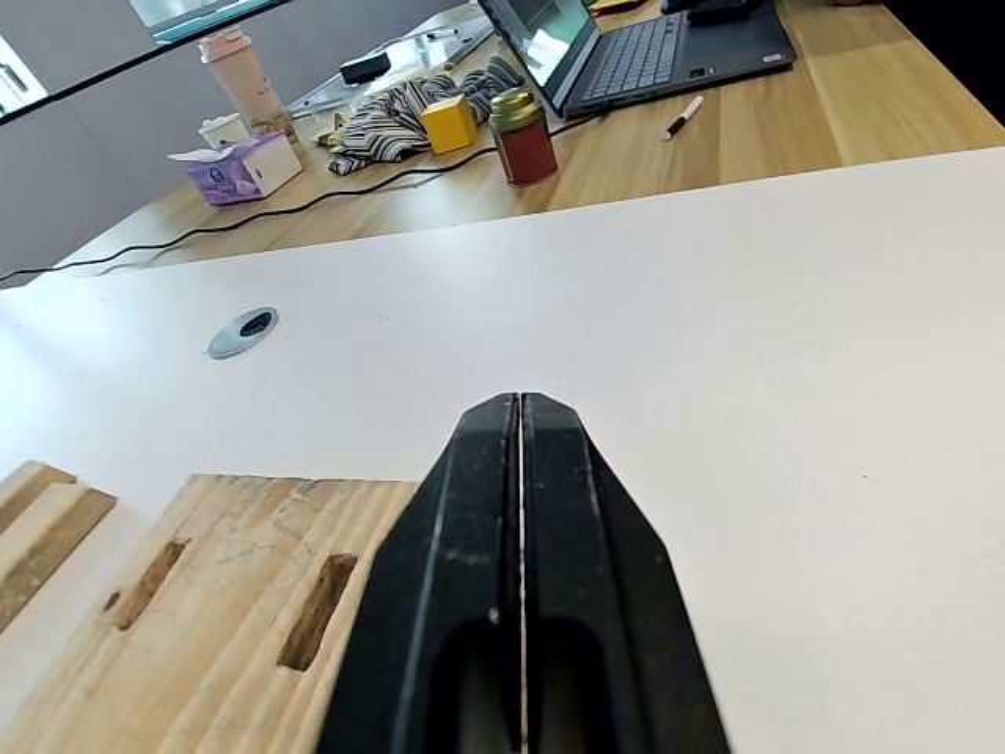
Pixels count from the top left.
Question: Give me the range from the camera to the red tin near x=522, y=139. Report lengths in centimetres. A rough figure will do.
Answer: Roughly 44 centimetres.

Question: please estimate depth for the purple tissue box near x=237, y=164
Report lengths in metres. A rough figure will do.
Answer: That's 0.68 metres.

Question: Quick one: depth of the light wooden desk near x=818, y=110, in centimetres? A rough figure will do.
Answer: Approximately 40 centimetres.

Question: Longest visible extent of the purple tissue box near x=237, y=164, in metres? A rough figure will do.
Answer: It's 0.16 metres long.

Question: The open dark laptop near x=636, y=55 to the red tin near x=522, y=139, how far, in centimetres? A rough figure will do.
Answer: Roughly 31 centimetres in a straight line.

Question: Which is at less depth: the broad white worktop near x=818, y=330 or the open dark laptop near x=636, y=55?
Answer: The broad white worktop is nearer the lens.

